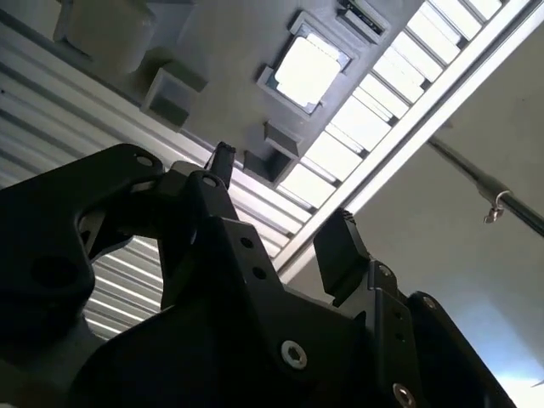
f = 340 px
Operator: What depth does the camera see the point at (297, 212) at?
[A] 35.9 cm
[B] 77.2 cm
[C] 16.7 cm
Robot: [A]
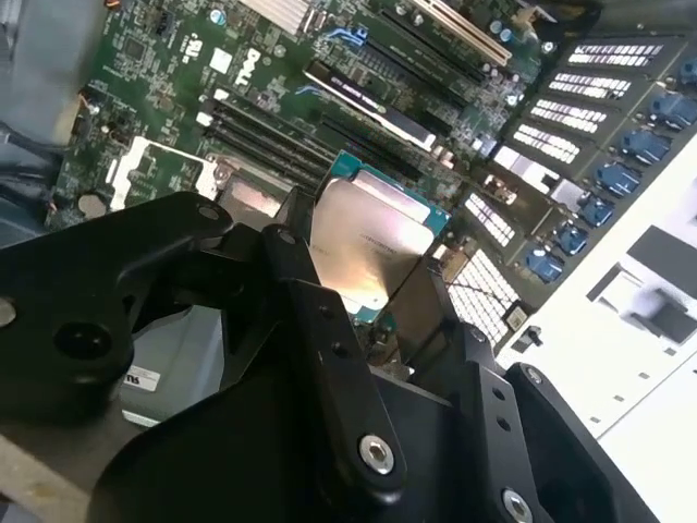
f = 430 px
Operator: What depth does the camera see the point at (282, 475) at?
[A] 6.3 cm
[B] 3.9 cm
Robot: [A]
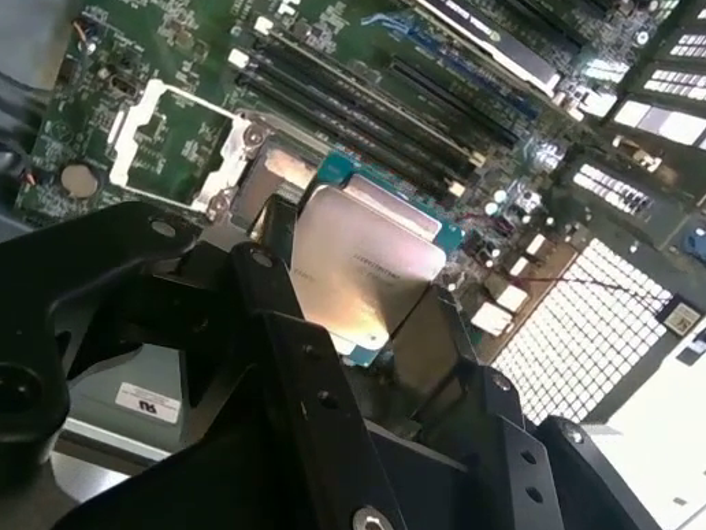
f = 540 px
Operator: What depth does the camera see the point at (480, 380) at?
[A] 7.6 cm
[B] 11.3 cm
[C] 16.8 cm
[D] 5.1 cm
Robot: [B]
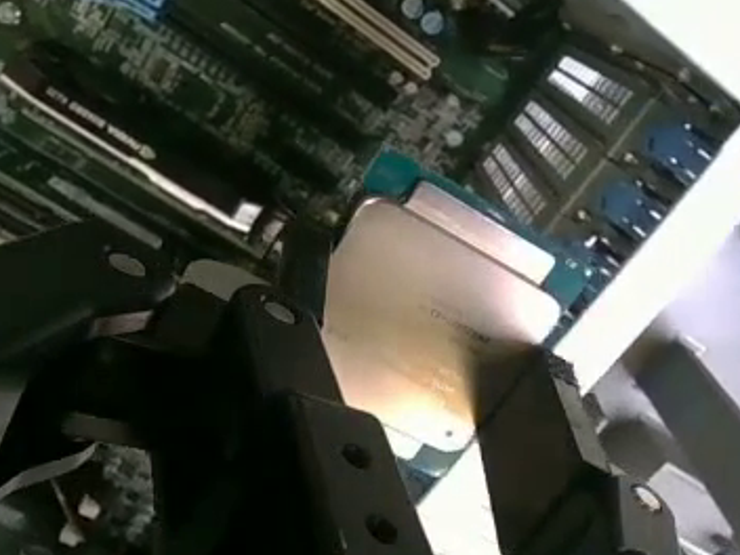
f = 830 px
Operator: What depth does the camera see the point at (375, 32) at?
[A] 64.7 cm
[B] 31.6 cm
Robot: [B]
